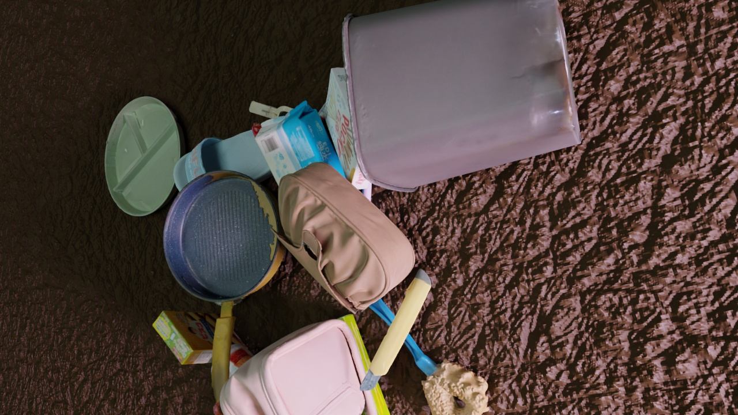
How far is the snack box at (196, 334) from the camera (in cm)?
84.2
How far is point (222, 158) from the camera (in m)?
0.83
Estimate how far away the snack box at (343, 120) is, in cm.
71.9
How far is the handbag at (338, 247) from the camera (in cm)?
69.5
